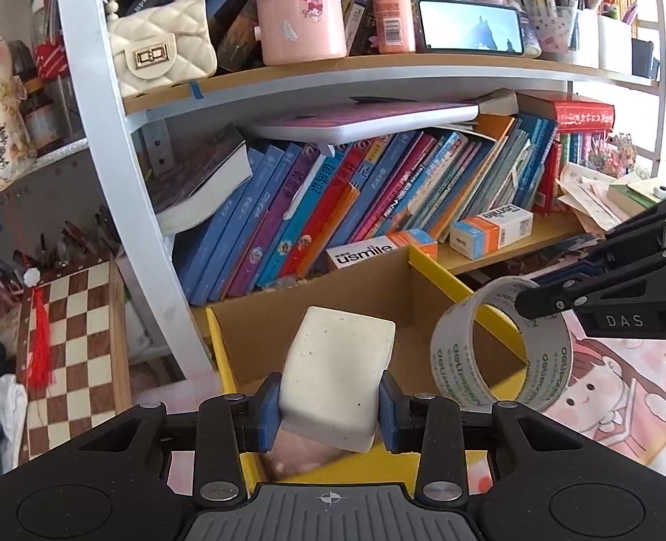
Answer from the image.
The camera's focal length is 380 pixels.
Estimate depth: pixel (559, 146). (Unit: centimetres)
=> about 55.5 cm
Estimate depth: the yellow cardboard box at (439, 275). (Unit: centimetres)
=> about 38.0 cm
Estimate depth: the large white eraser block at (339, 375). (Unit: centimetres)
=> about 13.2 cm
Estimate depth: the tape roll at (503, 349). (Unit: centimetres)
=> about 30.3 cm
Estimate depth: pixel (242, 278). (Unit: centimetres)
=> about 50.0 cm
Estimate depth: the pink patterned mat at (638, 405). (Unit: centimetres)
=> about 30.5 cm
